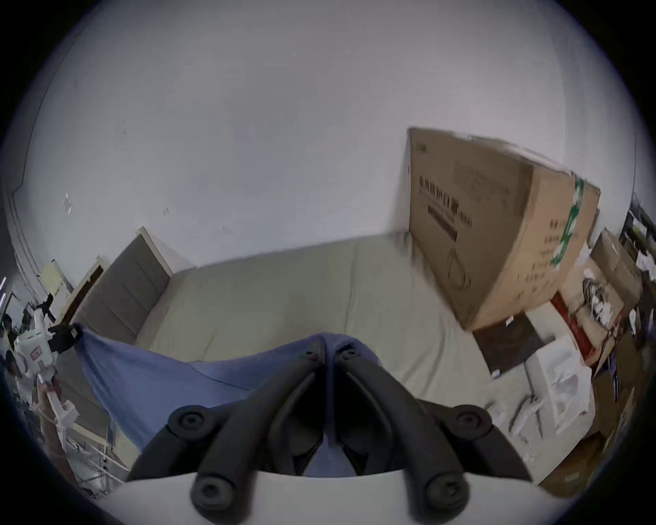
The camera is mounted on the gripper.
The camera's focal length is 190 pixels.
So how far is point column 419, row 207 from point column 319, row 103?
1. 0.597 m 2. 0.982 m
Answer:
1.
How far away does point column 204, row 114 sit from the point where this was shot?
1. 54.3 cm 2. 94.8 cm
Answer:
1.
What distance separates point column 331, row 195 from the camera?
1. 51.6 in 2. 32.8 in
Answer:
2.
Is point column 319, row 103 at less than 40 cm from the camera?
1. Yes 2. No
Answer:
2.
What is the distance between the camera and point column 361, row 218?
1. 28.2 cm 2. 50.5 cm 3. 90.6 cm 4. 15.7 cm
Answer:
3.
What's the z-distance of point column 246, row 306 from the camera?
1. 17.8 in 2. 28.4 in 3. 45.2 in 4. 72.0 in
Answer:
2.
